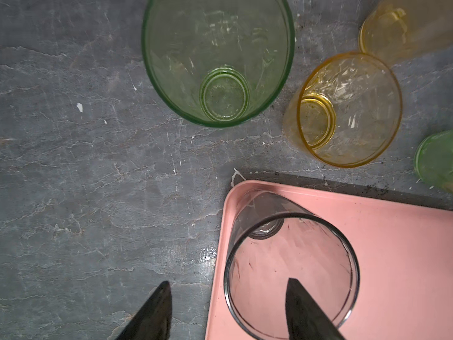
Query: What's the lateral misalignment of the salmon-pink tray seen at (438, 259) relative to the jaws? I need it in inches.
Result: Best guess: 10.9 in right.
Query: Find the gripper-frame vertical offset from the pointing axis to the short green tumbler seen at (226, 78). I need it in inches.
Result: Move 2.9 in up.
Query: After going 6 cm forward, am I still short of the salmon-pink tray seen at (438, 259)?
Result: Yes
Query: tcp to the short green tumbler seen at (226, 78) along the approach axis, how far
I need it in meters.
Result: Approximately 0.209 m.
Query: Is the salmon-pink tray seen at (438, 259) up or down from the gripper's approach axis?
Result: It's down.
